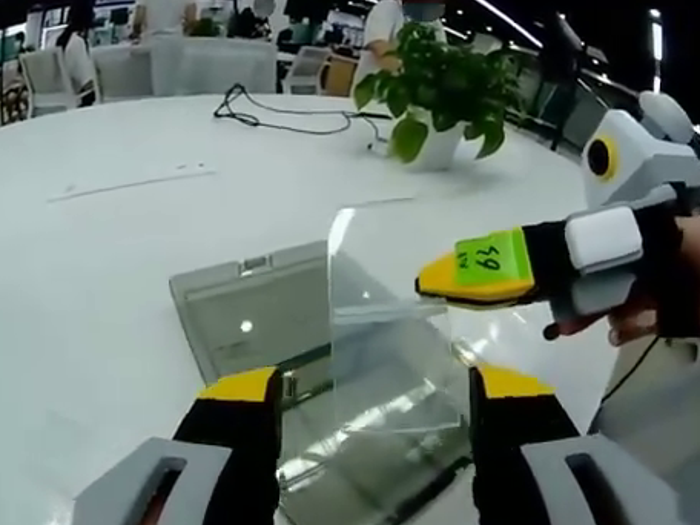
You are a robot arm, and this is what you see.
<question>What's the camera's distance to pixel column 217, row 163 in centimetres? Just the number.</question>
<answer>49.0</answer>
<question>Which of these is closer to the viewer: pixel column 211, row 410 or pixel column 215, row 200?</question>
<answer>pixel column 211, row 410</answer>
<question>How far would I have to move to get from pixel column 502, row 387 to pixel column 217, row 163 in a straight line in centimetres? Just the number.</question>
<answer>52.3</answer>
<question>How far from the camera would you say pixel column 214, row 445 is in centimetres? Just the number.</question>
<answer>6.9</answer>
<question>Of pixel column 502, row 387 and pixel column 165, row 378, which has the smaller depth?</question>
<answer>pixel column 502, row 387</answer>
<question>Please report the distance between the lens and pixel column 372, row 436. Use centimetres. Just the number.</question>
<answer>20.3</answer>
